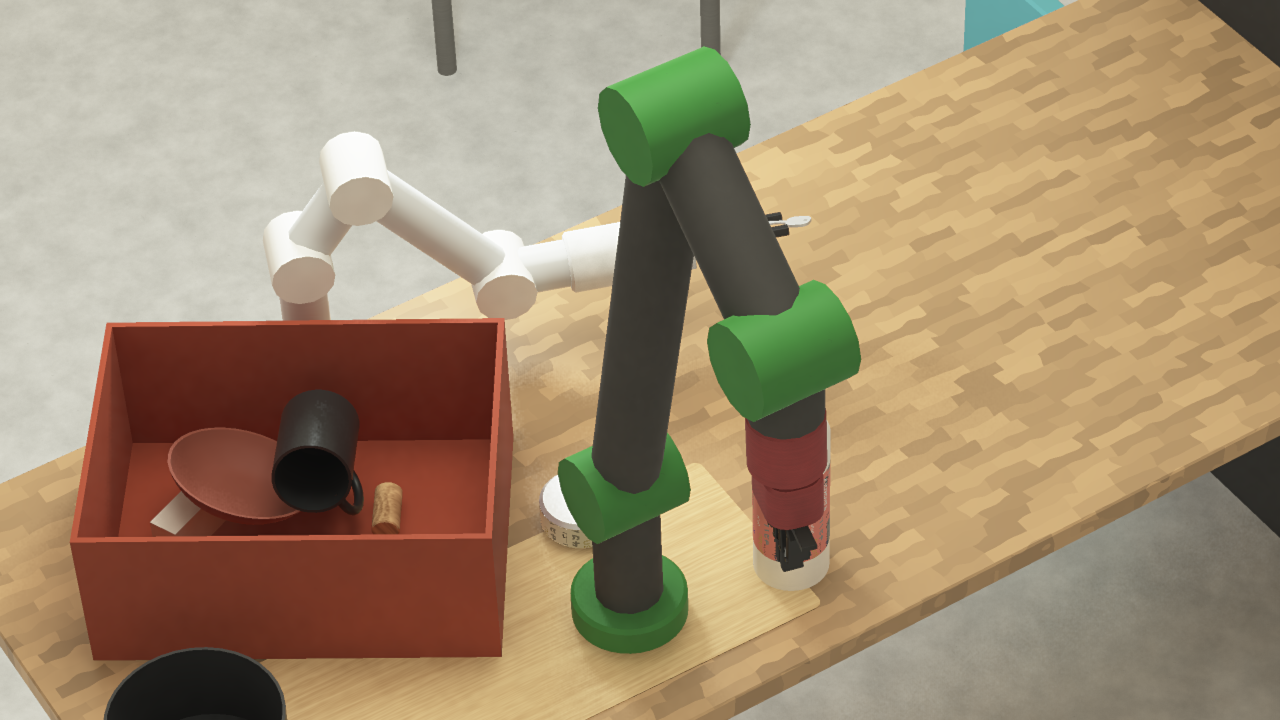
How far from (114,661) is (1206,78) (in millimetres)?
1430

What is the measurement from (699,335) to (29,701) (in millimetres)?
1085

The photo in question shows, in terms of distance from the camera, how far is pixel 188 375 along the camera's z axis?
3.777 metres

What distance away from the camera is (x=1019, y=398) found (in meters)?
3.862

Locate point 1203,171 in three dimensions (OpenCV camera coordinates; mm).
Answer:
(621, -208, 4105)

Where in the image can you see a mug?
(317,454)

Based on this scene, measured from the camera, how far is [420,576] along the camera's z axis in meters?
3.548

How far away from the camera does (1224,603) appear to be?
15.024ft

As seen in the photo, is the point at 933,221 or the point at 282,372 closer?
the point at 282,372

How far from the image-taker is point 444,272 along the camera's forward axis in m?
5.047

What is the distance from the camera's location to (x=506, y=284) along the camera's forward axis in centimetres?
381.3

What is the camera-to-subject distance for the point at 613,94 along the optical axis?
305.6cm

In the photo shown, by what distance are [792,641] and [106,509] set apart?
0.691 metres

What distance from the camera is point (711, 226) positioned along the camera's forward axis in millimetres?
3050

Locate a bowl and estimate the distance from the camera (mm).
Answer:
(229, 475), 3742 mm

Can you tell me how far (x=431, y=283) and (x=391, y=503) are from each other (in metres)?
1.317

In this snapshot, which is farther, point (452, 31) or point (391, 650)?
point (452, 31)

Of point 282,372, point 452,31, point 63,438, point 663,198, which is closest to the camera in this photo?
point 663,198

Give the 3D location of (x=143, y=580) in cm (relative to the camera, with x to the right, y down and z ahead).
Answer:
(-47.4, 21.1, 355.8)
